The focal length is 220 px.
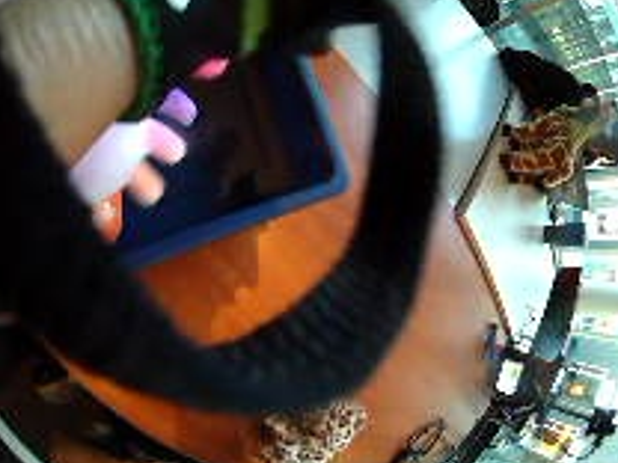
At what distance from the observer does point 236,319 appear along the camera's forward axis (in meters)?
0.254

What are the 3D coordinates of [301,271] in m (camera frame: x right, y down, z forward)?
(-0.009, 0.051, 0.280)

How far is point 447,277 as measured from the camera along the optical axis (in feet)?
1.231

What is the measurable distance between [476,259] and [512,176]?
27.3cm

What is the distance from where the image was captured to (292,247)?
27.9 centimetres

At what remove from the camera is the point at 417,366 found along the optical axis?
0.356 m

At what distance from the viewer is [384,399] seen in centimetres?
33.3

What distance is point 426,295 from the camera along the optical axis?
1.167ft

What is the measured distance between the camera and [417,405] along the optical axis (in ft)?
1.208

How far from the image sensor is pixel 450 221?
1.237 feet

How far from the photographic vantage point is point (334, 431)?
236mm

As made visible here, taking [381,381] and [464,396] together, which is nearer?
[381,381]

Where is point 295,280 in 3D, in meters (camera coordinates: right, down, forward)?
(-0.017, 0.062, 0.277)

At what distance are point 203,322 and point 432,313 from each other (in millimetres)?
373

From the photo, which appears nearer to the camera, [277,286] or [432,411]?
[277,286]

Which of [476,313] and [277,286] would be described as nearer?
[277,286]

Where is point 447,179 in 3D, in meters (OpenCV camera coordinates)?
(0.276, -0.104, 0.397)

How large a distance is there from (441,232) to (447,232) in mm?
19

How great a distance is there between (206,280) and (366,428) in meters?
0.393

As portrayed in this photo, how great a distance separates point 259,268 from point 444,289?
336 mm

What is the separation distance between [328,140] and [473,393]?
2.599ft
